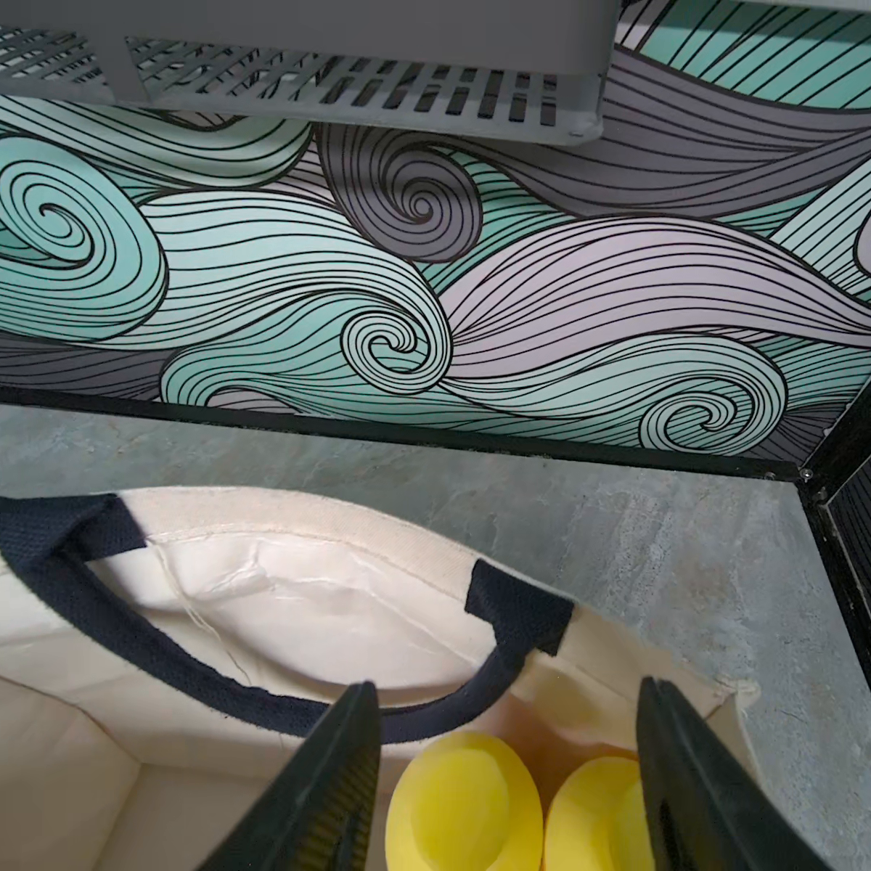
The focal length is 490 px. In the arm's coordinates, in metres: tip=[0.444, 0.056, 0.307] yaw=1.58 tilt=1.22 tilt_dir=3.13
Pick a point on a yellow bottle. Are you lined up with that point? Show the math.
Yellow bottle: at (464, 806)
Going straight down, the gripper lands at: (482, 792)
Error right in the image ≈ -0.005 m
Error up in the image ≈ -0.003 m
Image right, in the arm's axes = (cos(yaw), sin(yaw)) = (cos(1.58), sin(1.58)) = (-0.009, 1.000)
Image up, in the arm's axes = (-sin(yaw), cos(yaw)) = (-1.000, -0.009)
Move = error right × image right + error up × image up = -0.005 × (-0.009, 1.000) + (-0.003) × (-1.000, -0.009) = (0.003, -0.005) m
Target = tip + move = (0.444, 0.056) + (0.003, -0.005) = (0.447, 0.051) m
Length of the move = √(0.003² + (-0.005)²) = 0.006 m
Lined up (within 0.02 m)? 0.006 < 0.02, so yes
